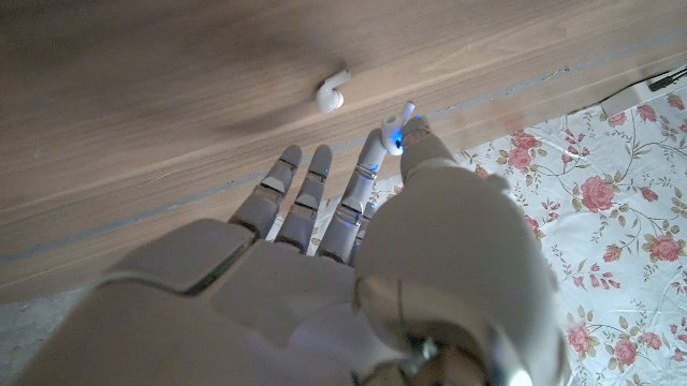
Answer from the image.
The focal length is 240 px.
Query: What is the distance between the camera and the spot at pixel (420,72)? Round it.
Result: Approximately 0.20 m.
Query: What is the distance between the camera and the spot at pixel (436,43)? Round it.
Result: Approximately 0.17 m.
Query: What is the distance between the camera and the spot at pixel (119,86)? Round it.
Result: Approximately 0.12 m.
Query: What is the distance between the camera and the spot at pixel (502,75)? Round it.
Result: Approximately 0.26 m.
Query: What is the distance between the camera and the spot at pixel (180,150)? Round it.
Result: Approximately 0.18 m.
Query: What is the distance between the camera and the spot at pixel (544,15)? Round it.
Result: Approximately 0.19 m.
